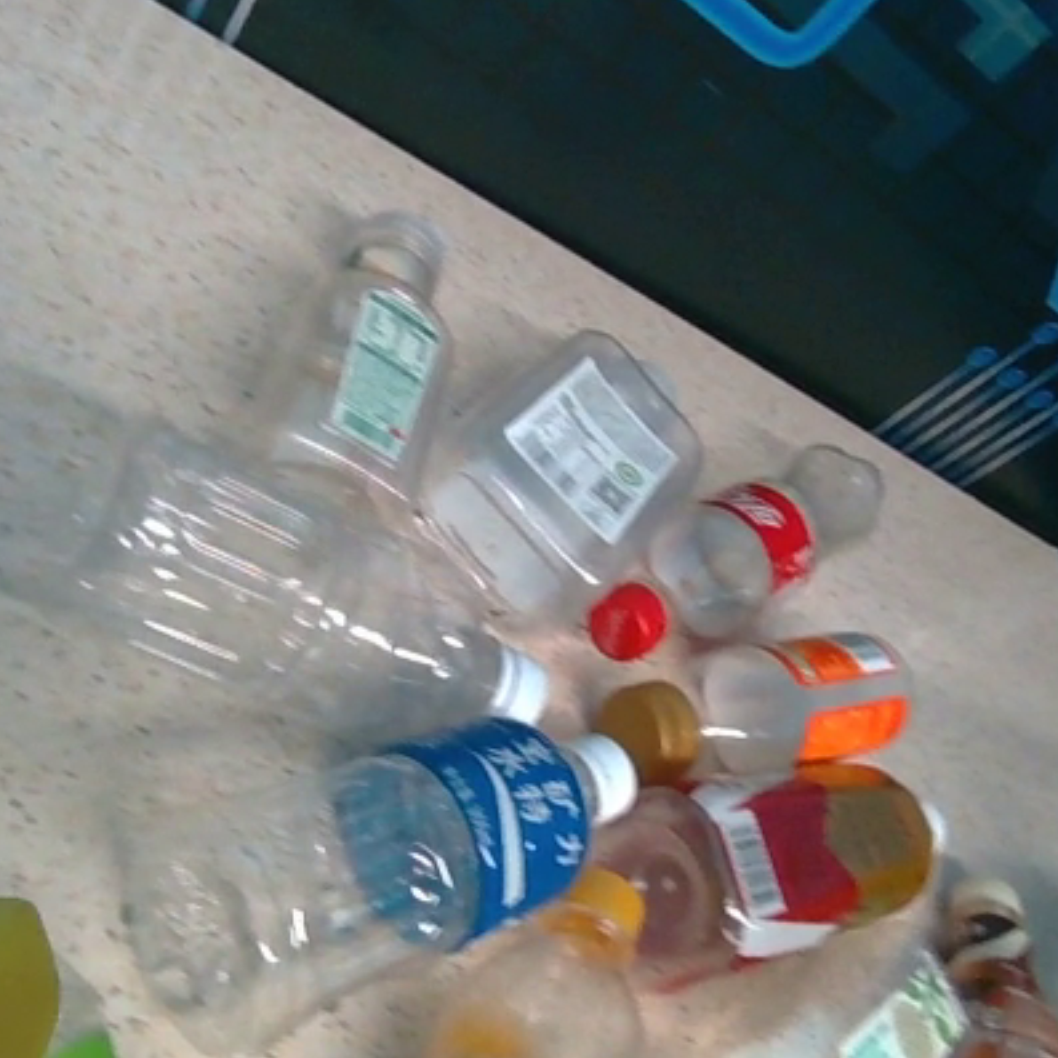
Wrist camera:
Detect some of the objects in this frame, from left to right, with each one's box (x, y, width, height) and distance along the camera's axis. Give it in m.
1. clear plastic bottle: [3, 424, 546, 322], 0.289 m
2. clear plastic bottle: [125, 720, 512, 333], 0.241 m
3. clear plastic bottle: [253, 213, 200, 293], 0.344 m
4. clear plastic bottle: [426, 330, 275, 294], 0.401 m
5. clear plastic bottle: [589, 445, 293, 216], 0.444 m
6. clear plastic bottle: [594, 634, 317, 150], 0.418 m
7. clear plastic bottle: [597, 765, 338, 224], 0.338 m
8. orange label bottle: [765, 634, 144, 131], 0.441 m

